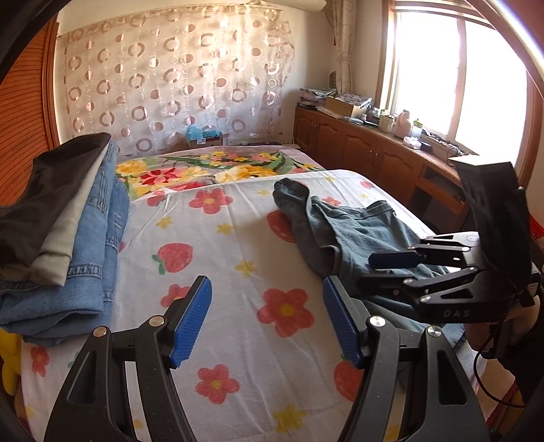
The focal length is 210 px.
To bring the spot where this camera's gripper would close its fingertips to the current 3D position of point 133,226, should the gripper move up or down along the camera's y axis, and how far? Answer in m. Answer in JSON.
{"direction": "up", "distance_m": 0.038}

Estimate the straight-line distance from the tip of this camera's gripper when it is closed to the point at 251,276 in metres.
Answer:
0.123

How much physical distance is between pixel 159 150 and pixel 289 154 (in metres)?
1.421

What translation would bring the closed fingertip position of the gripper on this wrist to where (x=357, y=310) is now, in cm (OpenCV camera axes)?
(4.4, 0.5, -4.2)

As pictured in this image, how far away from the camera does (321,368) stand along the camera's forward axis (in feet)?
0.547

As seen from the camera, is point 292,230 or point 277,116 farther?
point 277,116

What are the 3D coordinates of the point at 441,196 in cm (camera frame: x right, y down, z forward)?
(118.9, -21.6, 105.1)

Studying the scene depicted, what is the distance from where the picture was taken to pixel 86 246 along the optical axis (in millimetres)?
156

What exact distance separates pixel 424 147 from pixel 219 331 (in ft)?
6.409

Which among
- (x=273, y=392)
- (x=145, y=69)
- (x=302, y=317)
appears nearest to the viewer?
(x=273, y=392)

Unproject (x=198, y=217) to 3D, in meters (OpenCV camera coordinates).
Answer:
(-0.112, -0.018, 0.328)

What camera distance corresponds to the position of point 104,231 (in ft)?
0.615

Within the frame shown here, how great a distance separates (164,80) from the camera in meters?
1.512

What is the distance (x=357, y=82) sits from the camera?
1889mm

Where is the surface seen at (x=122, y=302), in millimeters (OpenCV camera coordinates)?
(-170, 88, 194)

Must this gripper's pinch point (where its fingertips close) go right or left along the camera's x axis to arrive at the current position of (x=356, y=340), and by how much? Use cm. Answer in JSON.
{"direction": "right", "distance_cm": 3.7}

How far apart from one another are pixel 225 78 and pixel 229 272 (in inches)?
89.26

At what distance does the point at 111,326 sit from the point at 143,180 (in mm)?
1035

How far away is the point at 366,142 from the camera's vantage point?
157.3 centimetres

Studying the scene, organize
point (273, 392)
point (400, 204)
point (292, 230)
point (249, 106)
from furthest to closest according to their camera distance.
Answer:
point (249, 106)
point (400, 204)
point (292, 230)
point (273, 392)

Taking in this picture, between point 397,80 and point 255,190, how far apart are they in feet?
7.722

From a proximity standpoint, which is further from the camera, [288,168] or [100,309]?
[288,168]

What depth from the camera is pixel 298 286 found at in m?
0.245

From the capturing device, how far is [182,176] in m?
1.059

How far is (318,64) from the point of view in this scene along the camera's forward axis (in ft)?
6.592

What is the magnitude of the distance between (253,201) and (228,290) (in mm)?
185

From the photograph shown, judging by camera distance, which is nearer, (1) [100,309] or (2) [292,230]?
(1) [100,309]
